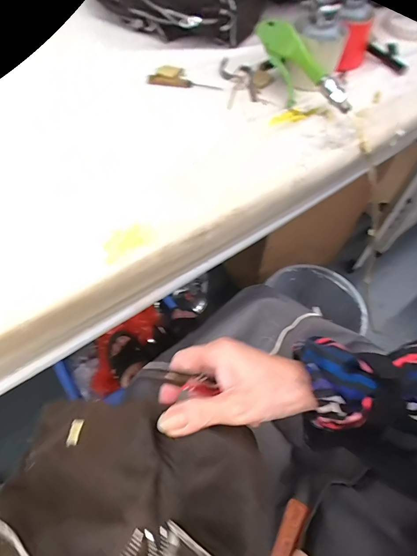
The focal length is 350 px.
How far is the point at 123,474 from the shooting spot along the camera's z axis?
0.23 m

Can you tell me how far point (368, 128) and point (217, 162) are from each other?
0.728 feet

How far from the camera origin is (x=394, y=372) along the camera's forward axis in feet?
0.85

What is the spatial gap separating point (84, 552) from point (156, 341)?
2.223 feet

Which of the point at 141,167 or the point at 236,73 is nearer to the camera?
the point at 236,73

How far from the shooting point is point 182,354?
27.8cm

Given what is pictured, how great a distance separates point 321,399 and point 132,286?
254 millimetres

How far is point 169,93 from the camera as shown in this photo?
1.752 ft

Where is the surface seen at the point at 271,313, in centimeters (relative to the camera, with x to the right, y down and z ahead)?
(8.6, 4.9, 47.5)

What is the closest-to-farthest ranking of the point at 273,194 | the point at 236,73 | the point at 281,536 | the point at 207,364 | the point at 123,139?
the point at 207,364 < the point at 281,536 < the point at 273,194 < the point at 236,73 < the point at 123,139

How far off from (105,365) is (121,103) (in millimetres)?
552

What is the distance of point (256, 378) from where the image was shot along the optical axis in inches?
9.79

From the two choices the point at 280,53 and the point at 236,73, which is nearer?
the point at 280,53

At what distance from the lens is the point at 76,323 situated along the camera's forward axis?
417 mm

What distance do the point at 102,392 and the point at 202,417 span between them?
2.042 feet

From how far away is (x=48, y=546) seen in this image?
22.4cm

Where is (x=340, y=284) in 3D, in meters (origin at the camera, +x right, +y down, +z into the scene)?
(0.311, 0.016, 0.815)

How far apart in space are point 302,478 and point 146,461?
8.50 inches

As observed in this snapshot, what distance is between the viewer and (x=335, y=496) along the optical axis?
0.32m

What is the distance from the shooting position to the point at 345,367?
255mm

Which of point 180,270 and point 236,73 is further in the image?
point 236,73

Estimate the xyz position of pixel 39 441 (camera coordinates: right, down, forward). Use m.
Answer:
(-0.178, 0.172, 0.364)

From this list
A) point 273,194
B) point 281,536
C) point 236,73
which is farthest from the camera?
point 236,73
